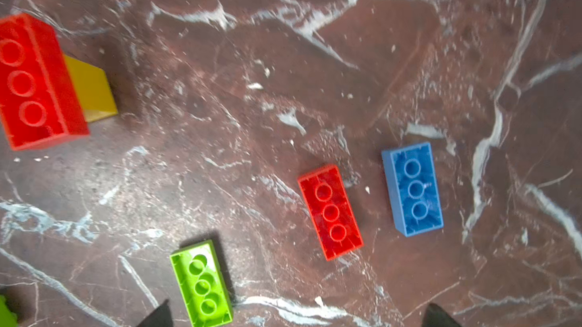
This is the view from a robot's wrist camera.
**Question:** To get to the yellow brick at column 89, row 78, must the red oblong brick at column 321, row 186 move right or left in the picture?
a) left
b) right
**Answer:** a

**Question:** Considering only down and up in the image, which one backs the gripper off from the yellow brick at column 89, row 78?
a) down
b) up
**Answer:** a

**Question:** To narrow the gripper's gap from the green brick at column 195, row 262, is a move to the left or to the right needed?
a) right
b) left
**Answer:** b

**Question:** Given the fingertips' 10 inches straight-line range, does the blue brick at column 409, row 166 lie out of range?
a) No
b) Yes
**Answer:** a

